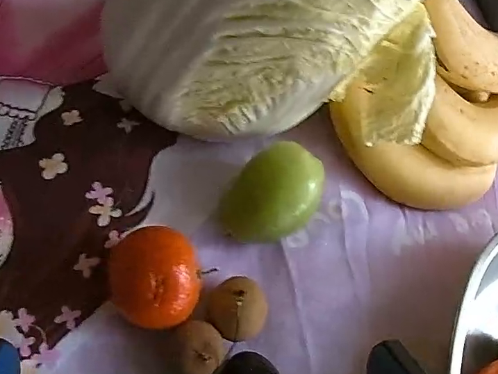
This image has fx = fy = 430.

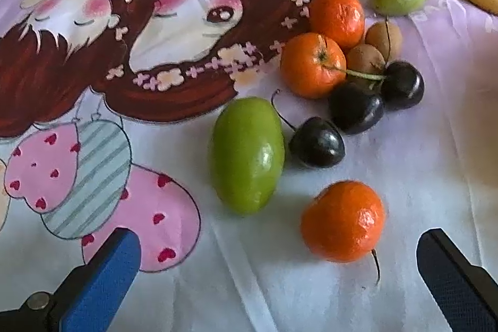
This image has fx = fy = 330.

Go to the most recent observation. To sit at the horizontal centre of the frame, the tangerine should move left.
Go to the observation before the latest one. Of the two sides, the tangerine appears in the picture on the left.
